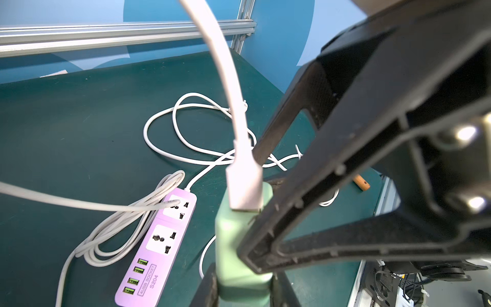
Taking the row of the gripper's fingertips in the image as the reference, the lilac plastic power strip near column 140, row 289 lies below it.
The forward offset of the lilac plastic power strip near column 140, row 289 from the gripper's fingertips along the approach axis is 6.5 cm.
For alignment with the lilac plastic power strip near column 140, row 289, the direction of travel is left.
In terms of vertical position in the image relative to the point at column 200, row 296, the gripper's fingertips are further up.
